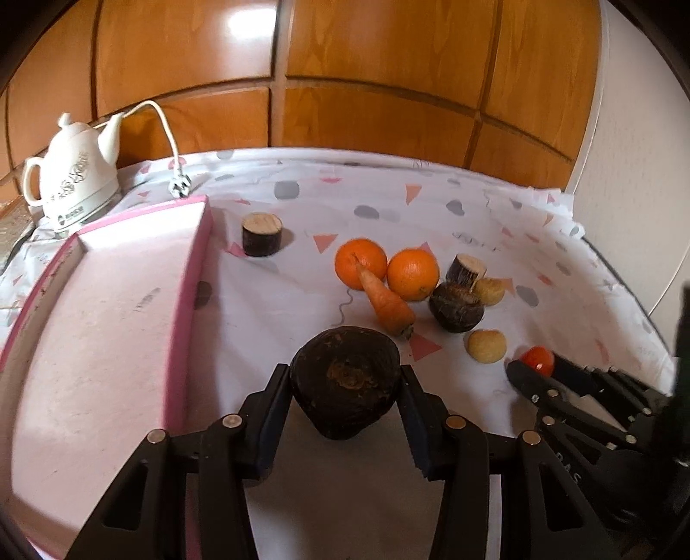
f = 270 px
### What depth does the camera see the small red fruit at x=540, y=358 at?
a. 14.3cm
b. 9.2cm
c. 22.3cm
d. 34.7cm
a

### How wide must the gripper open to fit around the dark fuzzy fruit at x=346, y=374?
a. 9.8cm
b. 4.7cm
b

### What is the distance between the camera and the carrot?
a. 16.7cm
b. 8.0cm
a

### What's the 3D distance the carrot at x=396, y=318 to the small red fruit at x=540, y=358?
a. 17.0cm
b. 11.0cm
b

